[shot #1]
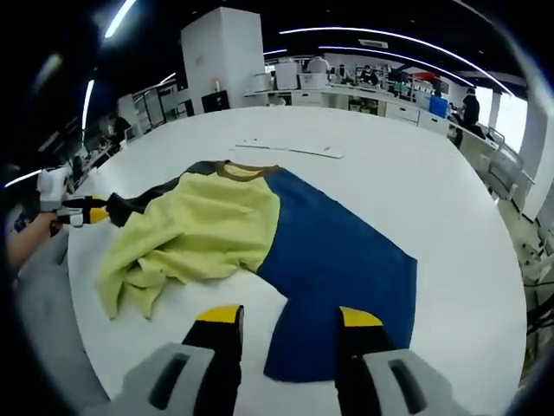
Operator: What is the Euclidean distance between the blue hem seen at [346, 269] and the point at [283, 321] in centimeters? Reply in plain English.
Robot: ~8.1 centimeters
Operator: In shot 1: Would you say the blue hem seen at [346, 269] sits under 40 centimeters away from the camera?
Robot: yes
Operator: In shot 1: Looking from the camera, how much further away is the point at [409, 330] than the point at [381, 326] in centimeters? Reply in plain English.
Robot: Looks like 4.3 centimeters.
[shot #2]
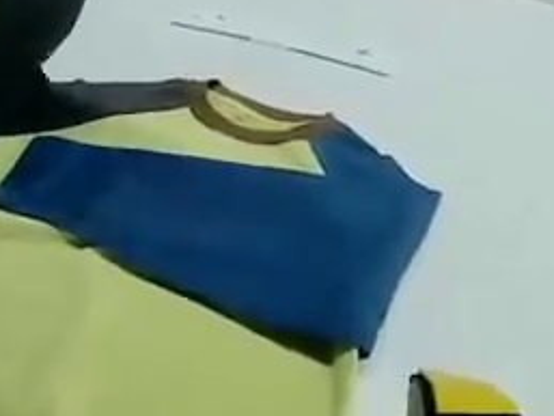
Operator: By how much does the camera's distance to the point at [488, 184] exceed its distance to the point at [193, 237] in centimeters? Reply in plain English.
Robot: 7.1 centimeters.
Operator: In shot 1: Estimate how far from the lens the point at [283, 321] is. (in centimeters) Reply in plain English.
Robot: Approximately 14.5 centimeters.
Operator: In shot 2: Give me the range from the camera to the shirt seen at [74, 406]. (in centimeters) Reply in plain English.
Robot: The shirt seen at [74, 406] sits about 19.9 centimeters away.
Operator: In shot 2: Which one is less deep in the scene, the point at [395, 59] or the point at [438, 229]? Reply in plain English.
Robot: The point at [438, 229] is closer.
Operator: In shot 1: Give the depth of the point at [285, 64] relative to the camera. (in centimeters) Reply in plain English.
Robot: Around 165.0 centimeters.
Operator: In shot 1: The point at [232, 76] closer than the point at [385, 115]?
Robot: no
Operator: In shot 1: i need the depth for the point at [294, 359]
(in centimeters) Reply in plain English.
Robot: About 11.8 centimeters.
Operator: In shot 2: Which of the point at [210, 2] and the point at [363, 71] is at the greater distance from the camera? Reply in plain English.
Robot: The point at [210, 2].
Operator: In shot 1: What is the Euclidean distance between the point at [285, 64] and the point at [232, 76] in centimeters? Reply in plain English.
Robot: 84.8 centimeters or so.
